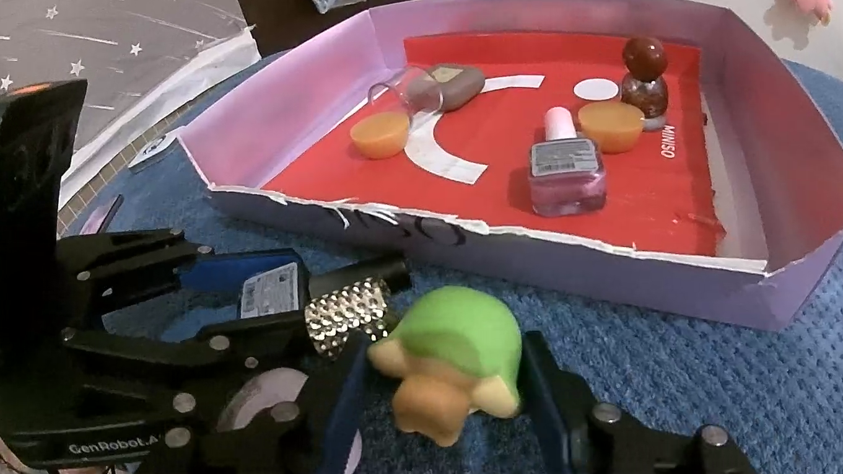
If the smooth rubbery toy near (454, 349) and the brown round-capped bottle near (644, 87) swapped places, which way would the smooth rubbery toy near (454, 349) have to move across the image, right or left? Right
Which one, the brown round-capped bottle near (644, 87) or the smooth rubbery toy near (454, 349), is not the leftmost of the two? The brown round-capped bottle
Would the smooth rubbery toy near (454, 349) lead if the pink nail polish bottle near (565, 165) and the smooth rubbery toy near (454, 349) got reeled in toward the camera together? Yes
When painting this scene from back to front, would the smooth rubbery toy near (454, 349) be painted before the pink nail polish bottle near (565, 165)? No
Poking the pink nail polish bottle near (565, 165) so it moves away from the image's vertical centre line: left or right side? Left
Tearing strips off a print of this image starting at its bottom, which of the brown round-capped bottle near (644, 87) or the smooth rubbery toy near (454, 349) is torn away first? The smooth rubbery toy
